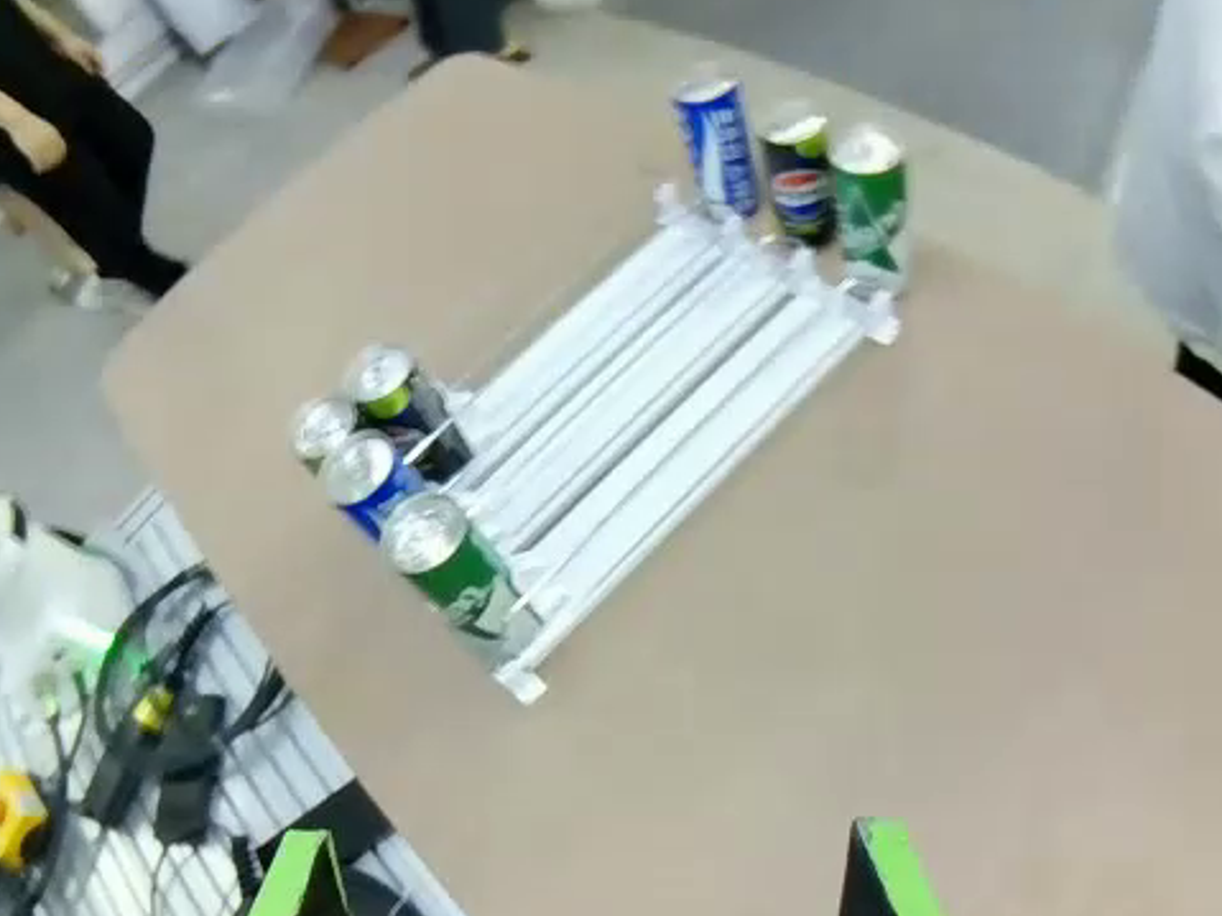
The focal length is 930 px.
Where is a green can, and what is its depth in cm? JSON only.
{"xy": [434, 544], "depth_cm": 50.6}
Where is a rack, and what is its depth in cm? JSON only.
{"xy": [621, 417], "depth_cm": 68.0}
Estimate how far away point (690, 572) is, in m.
0.611
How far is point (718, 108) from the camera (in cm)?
65.3
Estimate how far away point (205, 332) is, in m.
0.908
